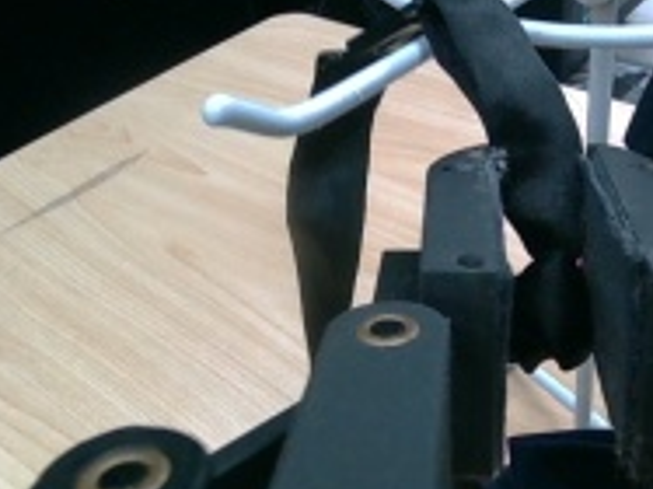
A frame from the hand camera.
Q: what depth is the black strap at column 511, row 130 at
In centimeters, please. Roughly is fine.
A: 10 centimeters
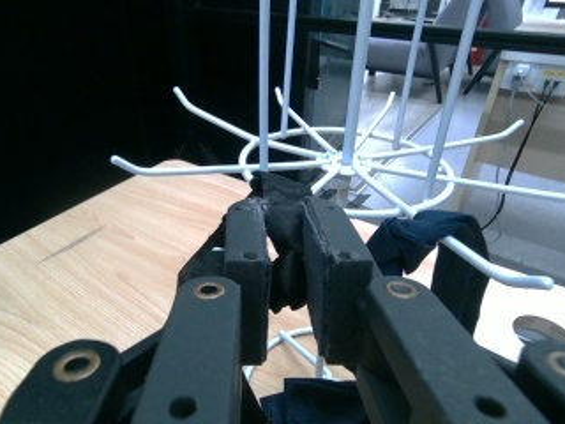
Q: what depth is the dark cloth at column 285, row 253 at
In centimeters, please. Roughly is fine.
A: 10 centimeters
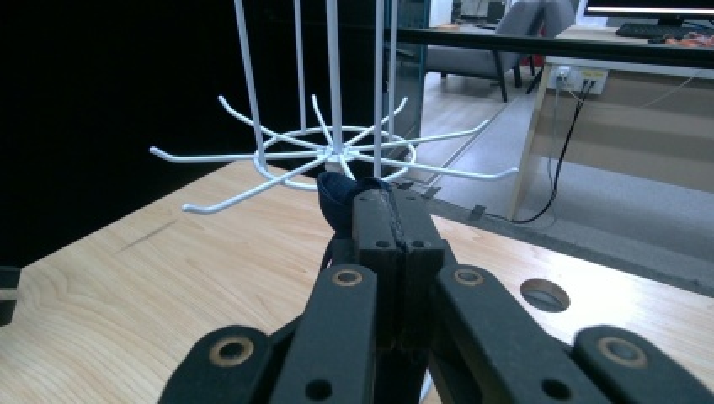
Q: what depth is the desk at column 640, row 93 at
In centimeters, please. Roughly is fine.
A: 115 centimeters
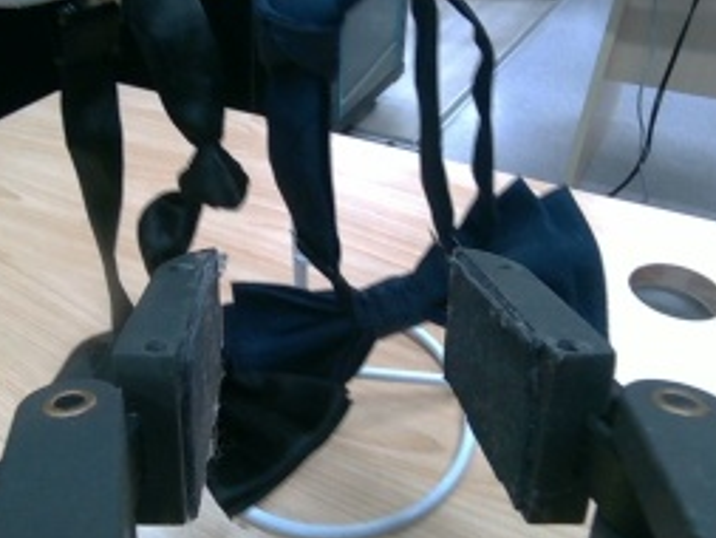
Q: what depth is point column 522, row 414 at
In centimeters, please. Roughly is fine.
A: 8 centimeters
